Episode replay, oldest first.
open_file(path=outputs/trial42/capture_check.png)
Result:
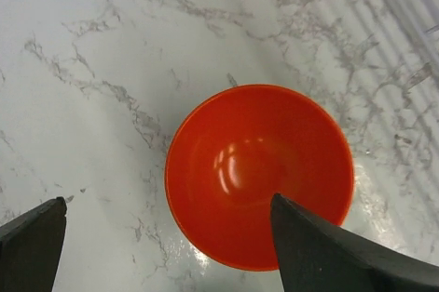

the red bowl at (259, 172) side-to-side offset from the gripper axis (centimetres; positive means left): -6.2
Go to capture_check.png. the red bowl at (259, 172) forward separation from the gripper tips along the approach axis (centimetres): 7.2
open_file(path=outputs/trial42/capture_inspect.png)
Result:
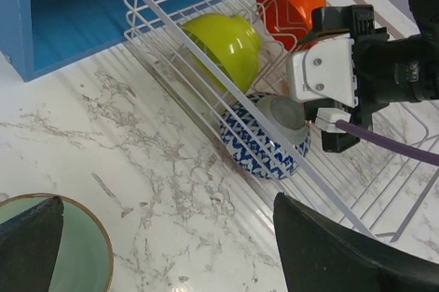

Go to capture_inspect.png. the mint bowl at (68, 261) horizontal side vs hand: left
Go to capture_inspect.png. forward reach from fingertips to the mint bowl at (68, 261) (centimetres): 5.9
